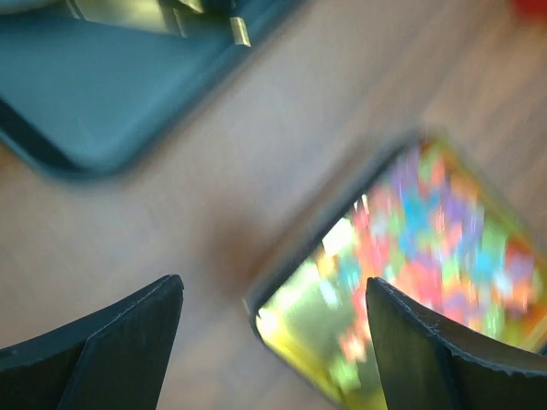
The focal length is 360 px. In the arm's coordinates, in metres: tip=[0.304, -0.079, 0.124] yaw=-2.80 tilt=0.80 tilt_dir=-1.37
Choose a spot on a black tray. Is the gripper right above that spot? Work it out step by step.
Black tray: at (87, 94)
Going straight down, the gripper lands at: (257, 250)
Offset right in the picture ≈ -0.108 m
Offset up in the picture ≈ 0.102 m
Picture right, in the arm's axes = (cos(yaw), sin(yaw)) = (cos(-2.80), sin(-2.80)) = (-0.942, -0.335)
Picture up, in the arm's axes = (-sin(yaw), cos(yaw)) = (0.335, -0.942)
Move = offset right × picture right + offset up × picture up = -0.108 × (-0.942, -0.335) + 0.102 × (0.335, -0.942) = (0.136, -0.060) m
New position = tip + move = (0.304, -0.079) + (0.136, -0.060) = (0.440, -0.139) m
Length of the move = √(0.136² + (-0.060)²) = 0.149 m
Lined up (within 0.02 m)? 0.149 ≥ 0.02, so no
